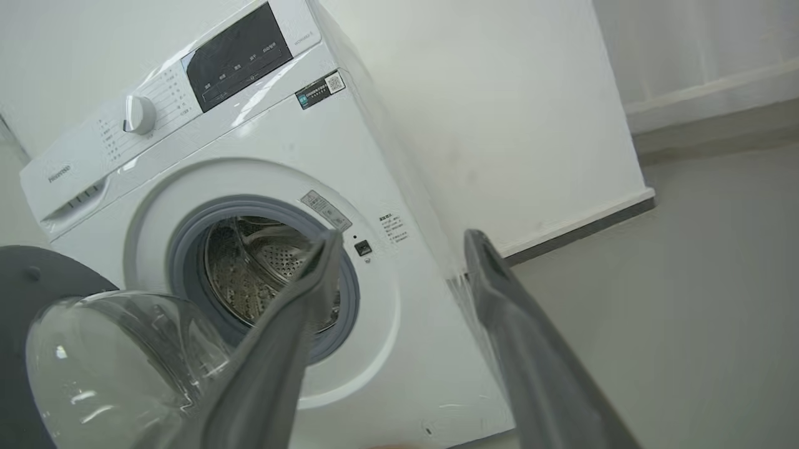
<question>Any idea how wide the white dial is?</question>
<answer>40 millimetres</answer>
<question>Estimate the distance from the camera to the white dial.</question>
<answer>434 millimetres</answer>
